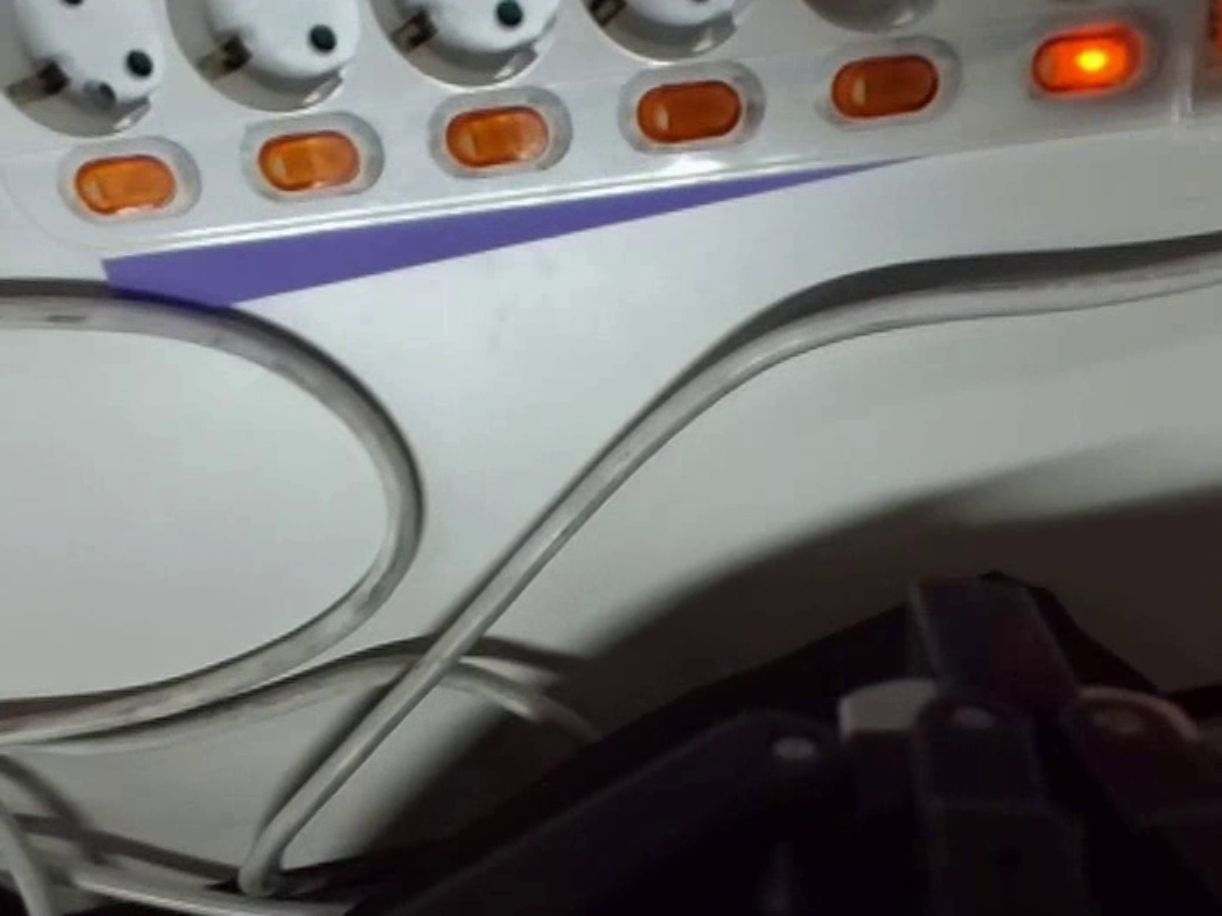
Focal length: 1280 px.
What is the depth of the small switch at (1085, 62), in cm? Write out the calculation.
Real size: about 2.2 cm
Opposite edges: (1033, 68), (1142, 56)
Size in pixels = sqrt((1142 - 1033)^2 + (68 - 56)^2) = 110 px
Distance = focal length * real size / size in pixels = 1280 * 2.2 / 110 = 25.6 cm
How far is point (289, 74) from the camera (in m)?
0.277
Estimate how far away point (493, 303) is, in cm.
32.6
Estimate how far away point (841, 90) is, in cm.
26.6
